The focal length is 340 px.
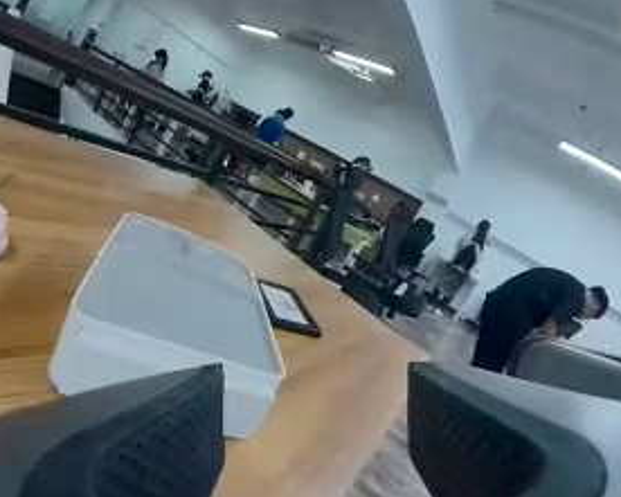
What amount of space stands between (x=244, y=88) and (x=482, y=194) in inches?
165.10

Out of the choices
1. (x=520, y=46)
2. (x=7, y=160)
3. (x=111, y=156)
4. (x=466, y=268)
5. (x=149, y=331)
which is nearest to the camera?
(x=149, y=331)

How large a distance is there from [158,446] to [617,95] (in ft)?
15.02

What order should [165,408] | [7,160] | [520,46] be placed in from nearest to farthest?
1. [165,408]
2. [7,160]
3. [520,46]

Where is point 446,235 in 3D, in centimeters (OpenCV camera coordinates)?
(208.8, -18.3, 500.4)

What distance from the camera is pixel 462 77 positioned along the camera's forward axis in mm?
3008

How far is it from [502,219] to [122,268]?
209.48 inches

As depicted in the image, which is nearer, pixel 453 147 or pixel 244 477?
pixel 244 477

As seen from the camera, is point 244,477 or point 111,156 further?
point 111,156

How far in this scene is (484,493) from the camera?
6.1 centimetres

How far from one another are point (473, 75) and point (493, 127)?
1.87m

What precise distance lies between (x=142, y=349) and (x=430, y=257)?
17.096 feet

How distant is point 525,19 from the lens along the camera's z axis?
2.57m

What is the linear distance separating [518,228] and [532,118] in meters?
1.64

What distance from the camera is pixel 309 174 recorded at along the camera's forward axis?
1973 mm

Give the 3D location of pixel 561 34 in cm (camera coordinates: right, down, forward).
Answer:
(247.4, -203.9, 246.9)

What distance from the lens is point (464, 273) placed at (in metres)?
4.85

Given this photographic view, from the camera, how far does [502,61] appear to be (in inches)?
136.20

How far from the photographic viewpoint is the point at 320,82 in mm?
5156

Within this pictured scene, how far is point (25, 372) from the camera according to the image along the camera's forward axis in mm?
252

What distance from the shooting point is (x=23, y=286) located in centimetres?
32.8

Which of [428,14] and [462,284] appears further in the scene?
[462,284]

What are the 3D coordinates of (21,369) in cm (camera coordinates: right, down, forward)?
(-25.9, 11.6, 25.0)
